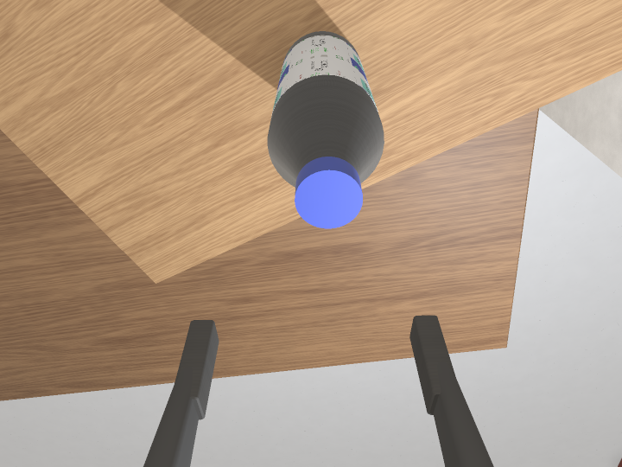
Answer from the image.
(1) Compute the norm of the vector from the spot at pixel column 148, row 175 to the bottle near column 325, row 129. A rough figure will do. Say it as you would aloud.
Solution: twenty-five centimetres
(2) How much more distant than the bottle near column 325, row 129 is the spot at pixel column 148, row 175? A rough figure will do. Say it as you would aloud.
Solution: twenty centimetres
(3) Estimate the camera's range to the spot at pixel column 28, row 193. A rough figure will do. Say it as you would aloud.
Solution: forty-two centimetres
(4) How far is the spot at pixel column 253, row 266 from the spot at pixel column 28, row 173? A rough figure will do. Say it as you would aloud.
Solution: twenty-three centimetres
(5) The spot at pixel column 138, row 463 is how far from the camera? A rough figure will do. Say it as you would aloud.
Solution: two hundred twenty-two centimetres
